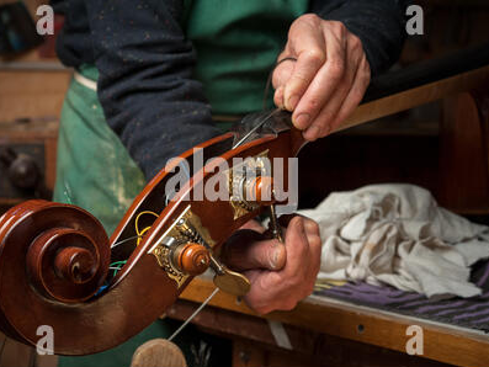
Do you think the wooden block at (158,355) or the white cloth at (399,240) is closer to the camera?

the wooden block

